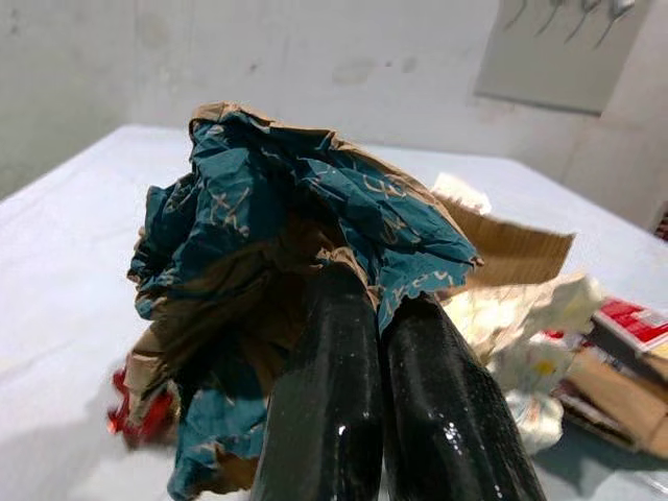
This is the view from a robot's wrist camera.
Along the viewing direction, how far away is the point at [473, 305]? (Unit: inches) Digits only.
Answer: 8.4
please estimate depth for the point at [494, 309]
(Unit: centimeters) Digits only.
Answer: 19.9
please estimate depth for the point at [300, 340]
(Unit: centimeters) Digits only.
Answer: 7.2
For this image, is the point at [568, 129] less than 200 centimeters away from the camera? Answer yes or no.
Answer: Yes.
